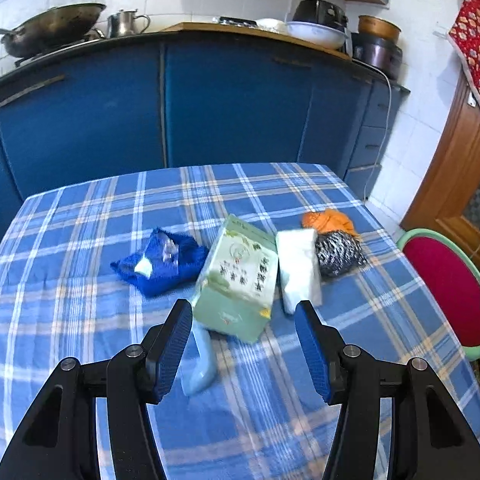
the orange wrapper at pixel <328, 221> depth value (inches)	10
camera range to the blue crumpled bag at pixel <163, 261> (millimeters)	189
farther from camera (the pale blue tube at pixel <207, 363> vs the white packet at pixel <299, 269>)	white packet
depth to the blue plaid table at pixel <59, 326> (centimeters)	16
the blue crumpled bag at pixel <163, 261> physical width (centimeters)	5
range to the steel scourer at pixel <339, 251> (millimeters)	206
